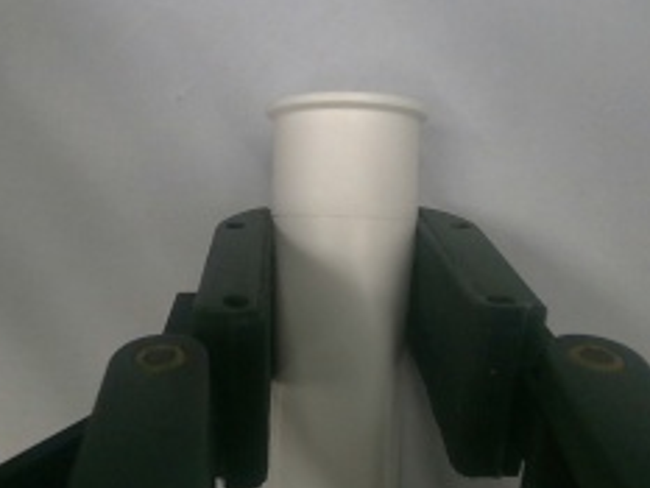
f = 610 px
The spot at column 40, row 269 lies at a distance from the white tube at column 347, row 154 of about 8.2 centimetres.
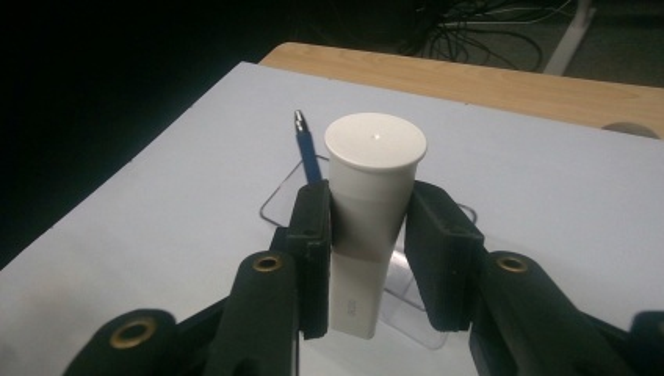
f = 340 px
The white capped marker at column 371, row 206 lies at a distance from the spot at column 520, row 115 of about 33.5 centimetres.
